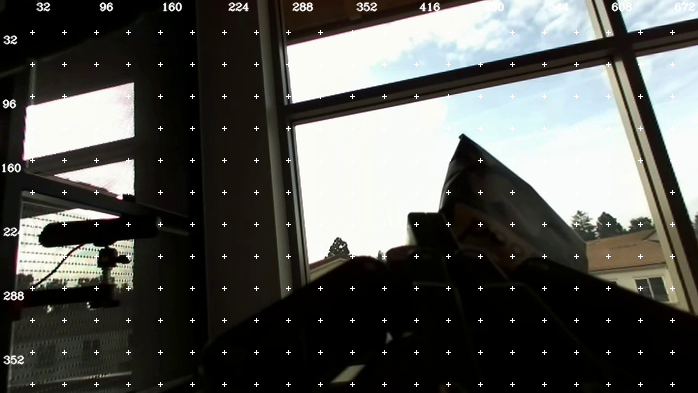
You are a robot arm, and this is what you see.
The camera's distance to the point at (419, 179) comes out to 151cm.
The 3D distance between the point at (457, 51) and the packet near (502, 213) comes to 157cm.
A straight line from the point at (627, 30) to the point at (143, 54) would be 168cm long.
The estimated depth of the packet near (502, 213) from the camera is 18cm.
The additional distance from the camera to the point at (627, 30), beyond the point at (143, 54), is 21cm.
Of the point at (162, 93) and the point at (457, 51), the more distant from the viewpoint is the point at (457, 51).
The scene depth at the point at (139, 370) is 103cm.
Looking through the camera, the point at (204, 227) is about 139cm away.
